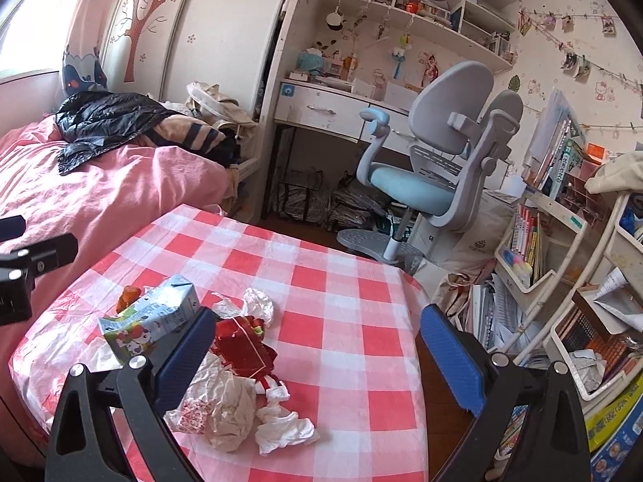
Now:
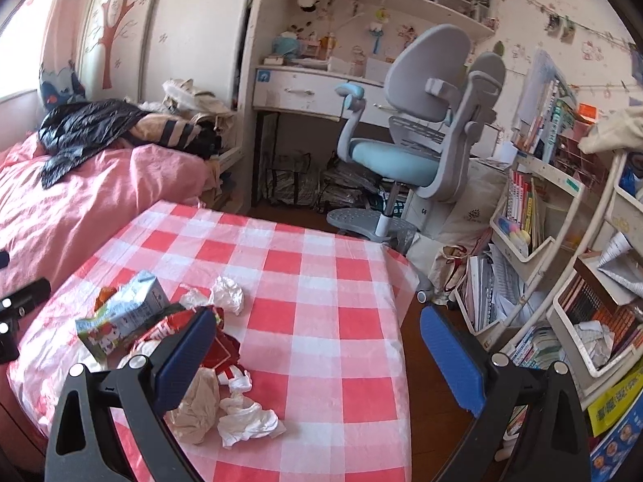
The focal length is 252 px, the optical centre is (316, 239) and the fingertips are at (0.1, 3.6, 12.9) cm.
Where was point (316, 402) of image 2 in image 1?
[345, 412]
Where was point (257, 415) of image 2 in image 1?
[294, 423]
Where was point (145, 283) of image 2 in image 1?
[179, 289]
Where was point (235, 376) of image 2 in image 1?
[272, 386]
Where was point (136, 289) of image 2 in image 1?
[168, 294]
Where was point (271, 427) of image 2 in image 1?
[307, 434]
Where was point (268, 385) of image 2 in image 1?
[301, 395]
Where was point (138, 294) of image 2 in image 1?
[171, 299]
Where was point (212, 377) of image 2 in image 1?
[251, 386]
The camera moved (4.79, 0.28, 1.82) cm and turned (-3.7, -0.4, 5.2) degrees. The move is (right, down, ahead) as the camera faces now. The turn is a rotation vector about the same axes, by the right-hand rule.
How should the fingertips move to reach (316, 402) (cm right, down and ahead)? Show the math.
Same point in image 1: (345, 412)
Lens distortion: too large to triangulate
Depth by eye ≈ 21.1 cm
Right of the camera ≈ -0.1 cm
Down from the camera ≈ 16.1 cm
Offset = (right, down, depth) − fingertips = (-0.1, 16.1, 21.1) − (0.1, 3.6, 12.9) = (-0.2, 12.5, 8.2) cm
Would the fingertips close on that exact spot? no
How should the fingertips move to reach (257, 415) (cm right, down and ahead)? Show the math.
Same point in image 1: (294, 423)
Lens distortion: too large to triangulate
Depth by eye ≈ 17.9 cm
Right of the camera ≈ -5.3 cm
Down from the camera ≈ 15.7 cm
Offset = (right, down, depth) − fingertips = (-5.3, 15.7, 17.9) − (0.1, 3.6, 12.9) = (-5.4, 12.1, 5.0) cm
Would the fingertips close on that exact spot? no
